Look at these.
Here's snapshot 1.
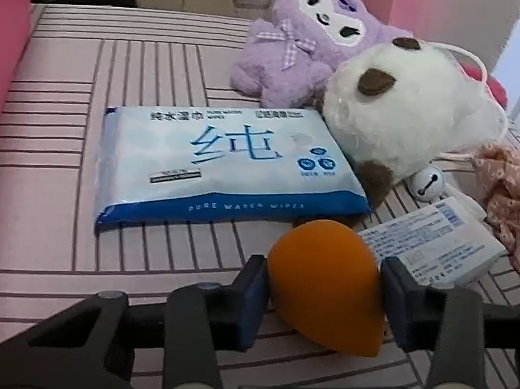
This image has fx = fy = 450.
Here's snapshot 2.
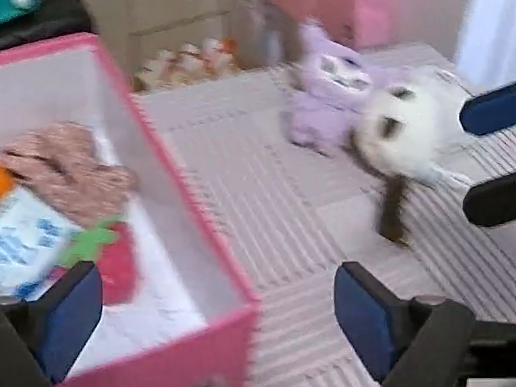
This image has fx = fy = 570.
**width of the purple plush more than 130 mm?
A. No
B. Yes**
A

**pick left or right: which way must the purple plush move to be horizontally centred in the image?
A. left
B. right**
A

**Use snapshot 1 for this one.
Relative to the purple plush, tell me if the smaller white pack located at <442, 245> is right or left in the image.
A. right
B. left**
A

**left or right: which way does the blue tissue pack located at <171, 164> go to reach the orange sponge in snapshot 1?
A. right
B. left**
A

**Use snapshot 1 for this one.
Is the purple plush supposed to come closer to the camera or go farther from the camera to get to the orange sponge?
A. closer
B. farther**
A

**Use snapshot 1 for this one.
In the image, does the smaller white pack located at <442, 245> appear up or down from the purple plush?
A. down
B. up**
A

